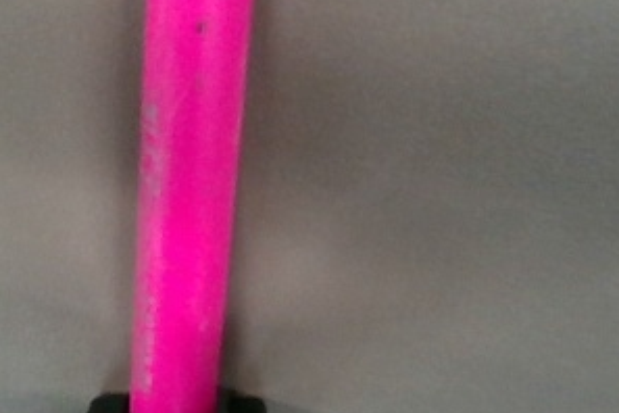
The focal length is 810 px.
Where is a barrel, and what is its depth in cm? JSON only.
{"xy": [194, 178], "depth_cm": 12.0}
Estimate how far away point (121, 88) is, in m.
0.13
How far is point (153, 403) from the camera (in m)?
0.14
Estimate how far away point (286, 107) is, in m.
0.13
